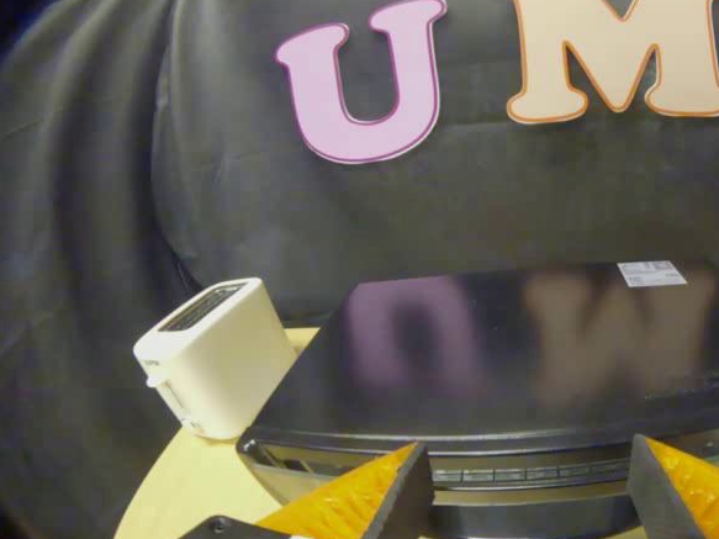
Input: Less than 30 cm between the lens and the black toaster oven near (539, 355)? Write 1 for yes and 0 for no.
Output: 1
Input: If you measured straight from the silver handle bar near (527, 496) to the white pop-up toaster near (217, 355) with a ruler, what would you get?
Output: 41.8 cm
Input: Of the silver handle bar near (527, 496) and the white pop-up toaster near (217, 355), which has the smaller depth?
Output: the silver handle bar
